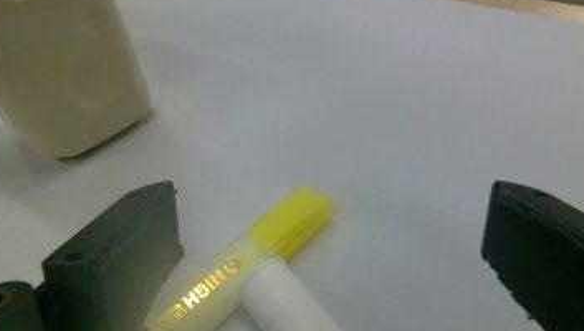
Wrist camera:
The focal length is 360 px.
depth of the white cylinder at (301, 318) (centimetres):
13.2
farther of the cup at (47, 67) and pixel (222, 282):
cup at (47, 67)
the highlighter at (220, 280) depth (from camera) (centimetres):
15.3
